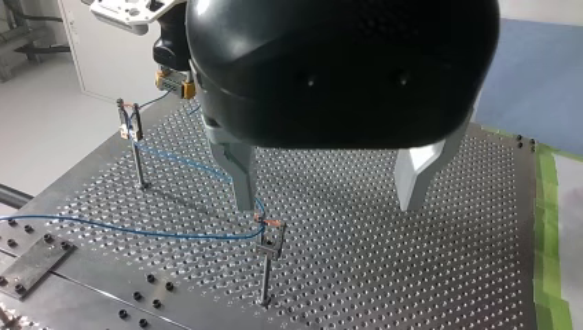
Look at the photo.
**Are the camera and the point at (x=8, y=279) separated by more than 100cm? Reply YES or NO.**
NO

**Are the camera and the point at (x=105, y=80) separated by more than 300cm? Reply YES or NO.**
NO

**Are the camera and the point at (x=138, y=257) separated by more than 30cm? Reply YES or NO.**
YES

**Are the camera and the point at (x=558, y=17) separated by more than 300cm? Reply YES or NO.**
NO

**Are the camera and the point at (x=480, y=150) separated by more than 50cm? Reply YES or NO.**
YES

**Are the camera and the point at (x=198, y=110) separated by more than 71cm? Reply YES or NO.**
YES

